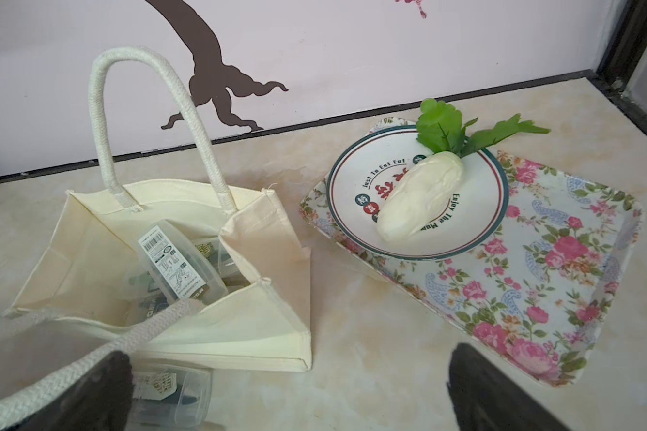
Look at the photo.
If the gripper is at the image centre, which way, right or left, must it move in the image to reach the floral tray near (x=526, y=291)?
A. right
B. left
Answer: A. right
Would the part of the floral tray near (x=526, y=291) be in the half of this photo touching the neighbouring image if the neighbour went on the right?
A. no
B. yes
Answer: B. yes
